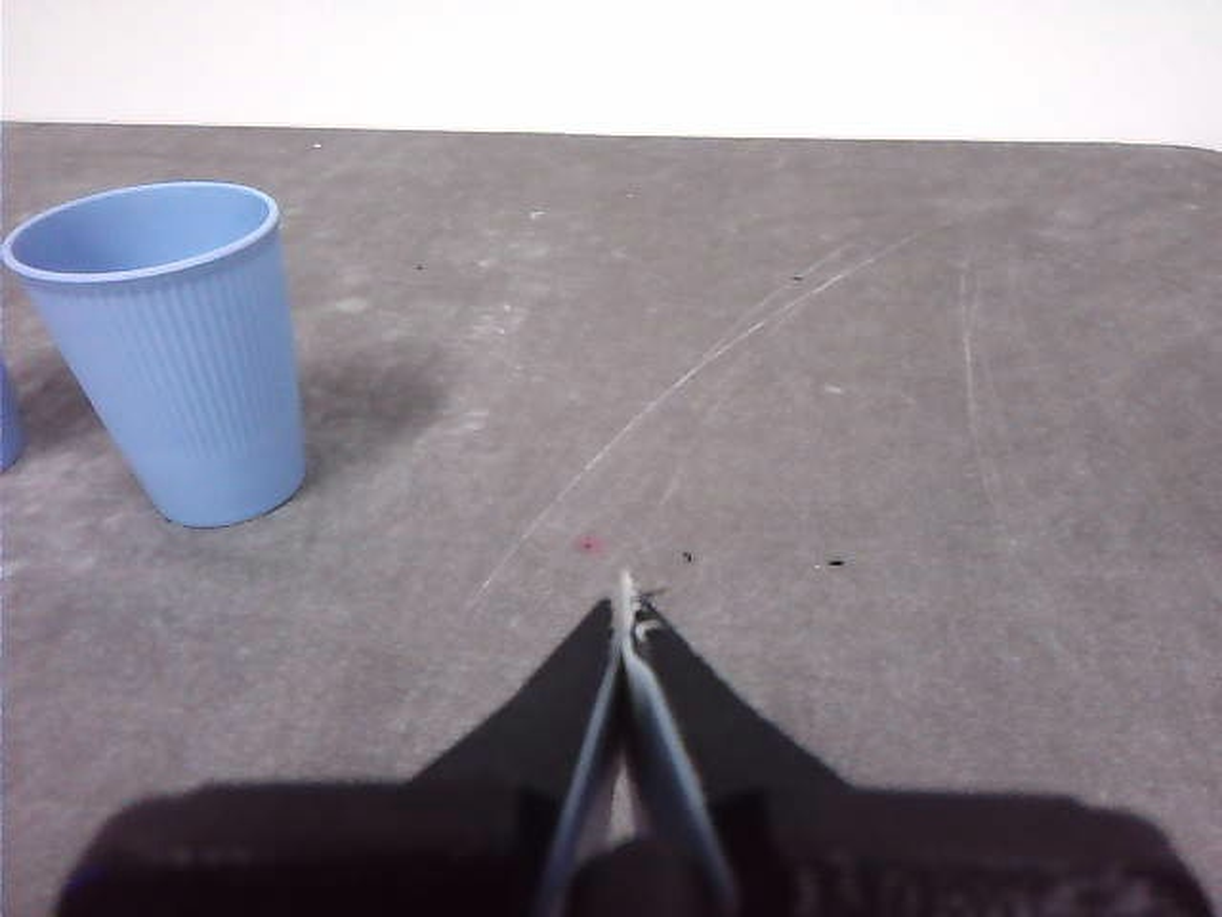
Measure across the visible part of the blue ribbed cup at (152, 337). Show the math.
Real size ≈ 12.1 cm
Edge pixels: (135, 188), (173, 520)
Size in pixels = √((173 − 135)² + (520 − 188)²) = 334 px
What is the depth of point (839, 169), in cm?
64.7
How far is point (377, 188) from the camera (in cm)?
61.5
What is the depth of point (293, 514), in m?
0.326
